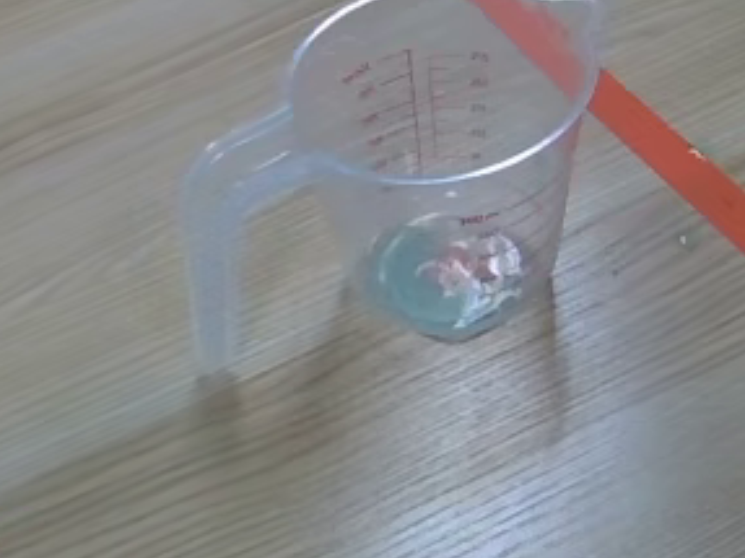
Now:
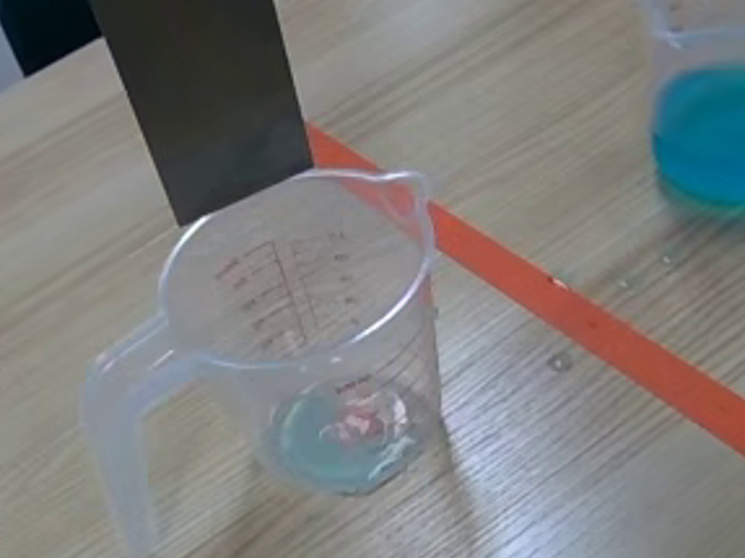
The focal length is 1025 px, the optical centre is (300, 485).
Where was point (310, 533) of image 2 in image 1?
[393, 373]
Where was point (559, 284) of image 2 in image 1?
[698, 155]
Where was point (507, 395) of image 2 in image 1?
[625, 264]
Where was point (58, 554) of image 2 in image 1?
[126, 351]
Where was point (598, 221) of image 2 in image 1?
out of view
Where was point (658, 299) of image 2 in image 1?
out of view
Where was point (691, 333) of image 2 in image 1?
out of view
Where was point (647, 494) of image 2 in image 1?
out of view
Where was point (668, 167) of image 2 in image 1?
out of view
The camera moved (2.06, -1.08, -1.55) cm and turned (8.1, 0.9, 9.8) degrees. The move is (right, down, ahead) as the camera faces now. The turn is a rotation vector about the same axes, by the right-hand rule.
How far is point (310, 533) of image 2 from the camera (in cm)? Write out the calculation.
In image 1: (393, 373)
Lens distortion: small
With the camera's turn undone = (393, 373) rotated by (-8.1, -0.9, -9.8) degrees = (368, 505)
Shift in x = 368 − 310 = 58 px
Pixels from centre = 368 − 300 = 68 px
Depth = (focal length × move right − pixels from centre × move ahead) ÷ shift = (1025 × 2.06 − 68 × (-1.55)) ÷ 58 = (2111.5 − (-105.4)) ÷ 58 = 2216.9 ÷ 58 = 38.2 cm
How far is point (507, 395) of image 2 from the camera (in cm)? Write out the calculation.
In image 1: (625, 264)
Lens distortion: small
With the camera's turn undone = (625, 264) rotated by (-8.1, -0.9, -9.8) degrees = (571, 363)
Shift in x = 571 − 507 = 64 px
Pixels from centre = 571 − 300 = 271 px
Depth = (focal length × move right − pixels from centre × move ahead) ÷ shift = (1025 × 2.06 − 271 × (-1.55)) ÷ 64 = (2111.5 − (-420.05)) ÷ 64 = 2531.55 ÷ 64 = 39.6 cm
